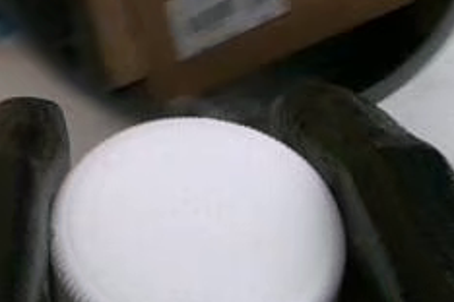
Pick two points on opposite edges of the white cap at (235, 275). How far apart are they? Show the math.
True size ≈ 2.6 cm
Endpoints: (55, 275), (340, 275)
Size in the image = 340 − 55 = 285 px
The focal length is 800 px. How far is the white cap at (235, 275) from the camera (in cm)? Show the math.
Depth = focal length × true size ÷ size in the image = 800 × 2.6 ÷ 285 = 7.3 cm
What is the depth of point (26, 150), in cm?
7.9
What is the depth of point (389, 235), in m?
0.067
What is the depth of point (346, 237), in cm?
7.5
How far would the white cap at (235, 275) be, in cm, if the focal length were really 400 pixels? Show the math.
Depth = focal length × true size ÷ size in the image = 400 × 2.6 ÷ 285 = 3.6 cm
